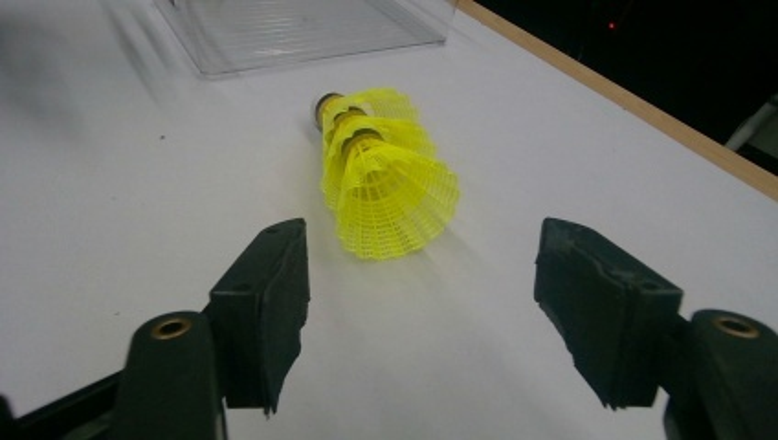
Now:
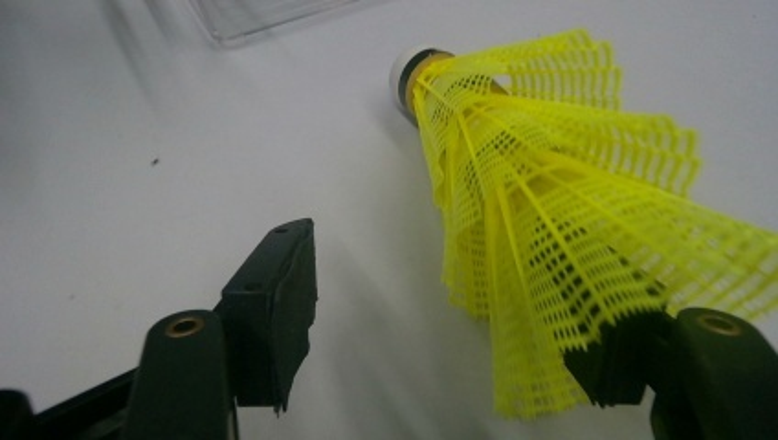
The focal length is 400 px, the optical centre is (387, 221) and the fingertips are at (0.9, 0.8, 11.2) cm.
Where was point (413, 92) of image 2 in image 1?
[322, 115]
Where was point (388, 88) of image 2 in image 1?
[309, 113]
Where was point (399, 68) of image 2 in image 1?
[315, 103]
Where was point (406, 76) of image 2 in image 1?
[318, 106]
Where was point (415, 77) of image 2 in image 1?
[323, 107]
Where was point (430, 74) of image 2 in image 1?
[331, 105]
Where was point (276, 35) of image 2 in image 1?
[242, 76]
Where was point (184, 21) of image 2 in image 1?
[179, 59]
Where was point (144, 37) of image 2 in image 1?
[151, 66]
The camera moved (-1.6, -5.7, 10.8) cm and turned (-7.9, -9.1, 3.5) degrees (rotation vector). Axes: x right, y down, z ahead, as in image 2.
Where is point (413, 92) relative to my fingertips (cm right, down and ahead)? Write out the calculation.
Match in image 1: (322, 115)
Lens distortion: small
Corrected for the turn = (322, 115) rotated by (7.9, 9.1, -3.5) degrees = (376, 58)
Shift in x = 376 - 413 = -37 px
Pixels from centre = 376 - 387 = -11 px
Depth = (focal length * move right - pixels from centre * move ahead) / shift = (400 * (-1.6) - (-11) * 10.8) / (-37) = (-640 - (-118.8)) / (-37) = -521.2 / (-37) = 14.1 cm
Right of the camera = (x - centre x) * depth / focal length = (413 - 387) * 14.1 / 400 = 0.9 cm
Down from the camera = (y - centre y) * depth / focal length = (92 - 221) * 14.1 / 400 = -4.5 cm
Offset = (right, down, depth) - fingertips = (0.9, -4.5, 14.1) - (0.9, 0.8, 11.2) = (0.0, -5.3, 2.9) cm
Between the fingers? no
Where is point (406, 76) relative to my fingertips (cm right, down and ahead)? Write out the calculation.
Match in image 1: (318, 106)
Lens distortion: small
Corrected for the turn = (318, 106) rotated by (7.9, 9.1, -3.5) degrees = (372, 49)
Shift in x = 372 - 406 = -34 px
Pixels from centre = 372 - 387 = -15 px
Depth = (focal length * move right - pixels from centre * move ahead) / shift = (400 * (-1.6) - (-15) * 10.8) / (-34) = (-640 - (-162)) / (-34) = -478 / (-34) = 14.1 cm
Right of the camera = (x - centre x) * depth / focal length = (406 - 387) * 14.1 / 400 = 0.7 cm
Down from the camera = (y - centre y) * depth / focal length = (76 - 221) * 14.1 / 400 = -5.1 cm
Offset = (right, down, depth) - fingertips = (0.7, -5.1, 14.1) - (0.9, 0.8, 11.2) = (-0.2, -5.9, 2.9) cm
Between the fingers? no
